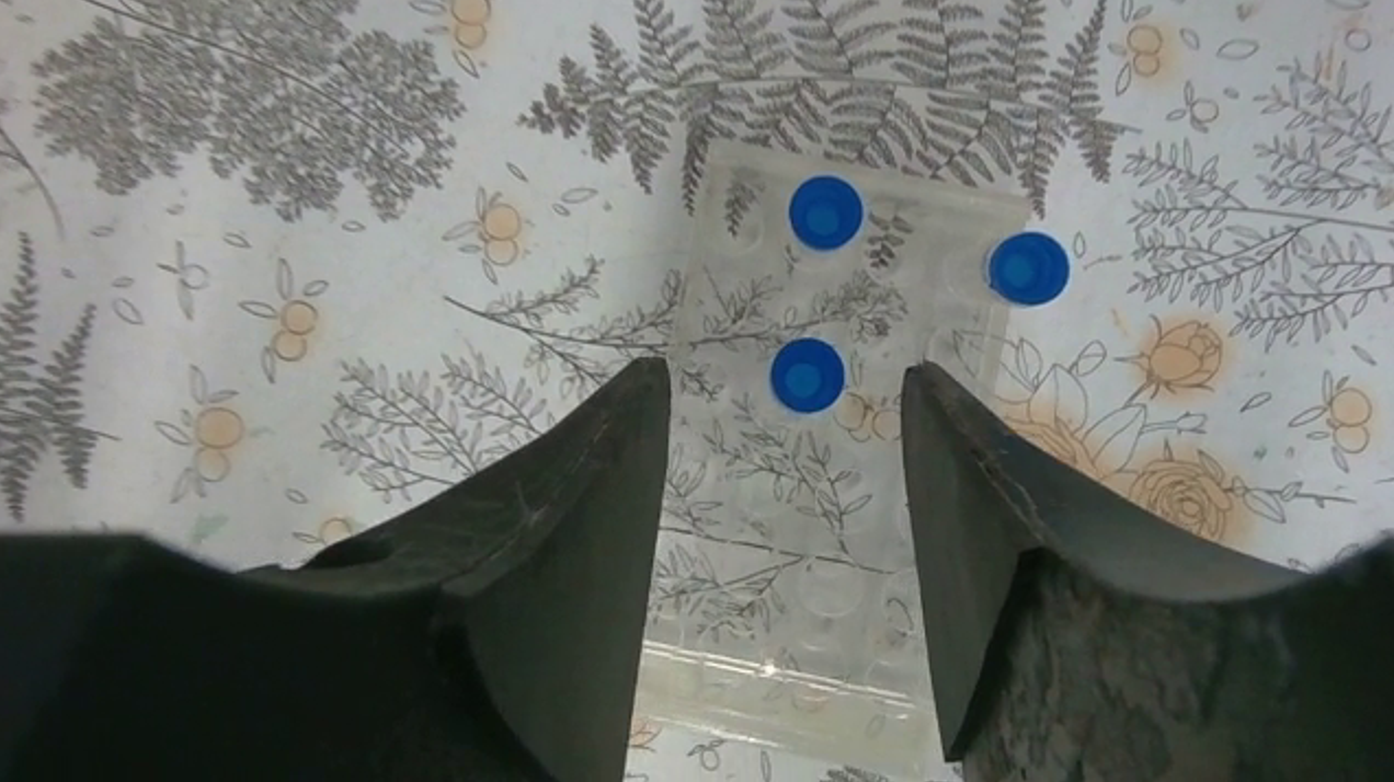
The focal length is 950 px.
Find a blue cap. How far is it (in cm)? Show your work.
Location: (829, 209)
Endpoints: (790, 212), (862, 212)
Size in the image = 862 - 790 = 72 px
Physical size ≈ 1.3 cm
Depth = focal length * physical size / size in the image = 950 * 1.3 / 72 = 17.2 cm
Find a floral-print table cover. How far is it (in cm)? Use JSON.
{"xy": [338, 5], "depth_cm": 25.9}
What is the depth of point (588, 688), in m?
0.095
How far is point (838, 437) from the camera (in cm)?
24.7
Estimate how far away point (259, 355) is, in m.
0.254
